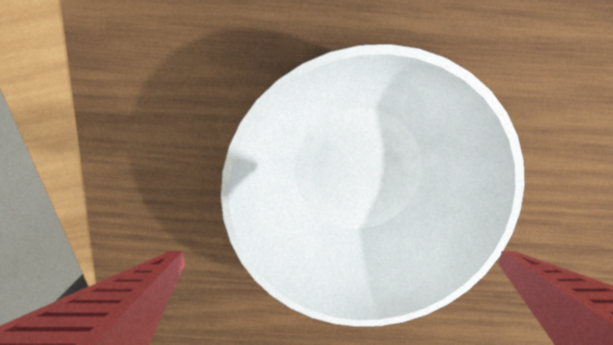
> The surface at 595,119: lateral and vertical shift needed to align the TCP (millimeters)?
right: 133, up: 25
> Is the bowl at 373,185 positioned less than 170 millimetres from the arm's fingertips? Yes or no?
yes
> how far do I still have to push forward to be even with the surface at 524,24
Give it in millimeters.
89
